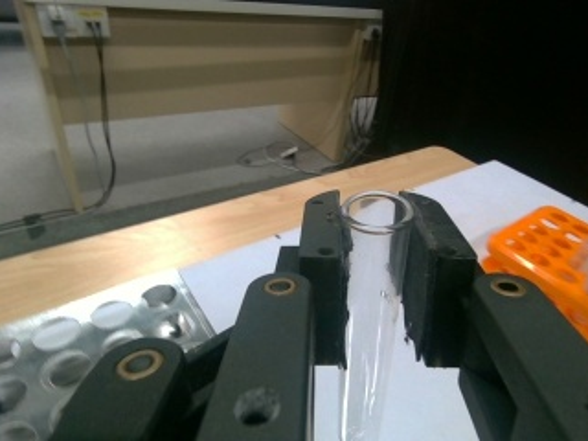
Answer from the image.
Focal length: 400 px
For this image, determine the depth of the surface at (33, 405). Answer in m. 0.167 metres.
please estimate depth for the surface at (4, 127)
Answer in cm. 204.2 centimetres.
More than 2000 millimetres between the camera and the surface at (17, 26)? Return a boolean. True
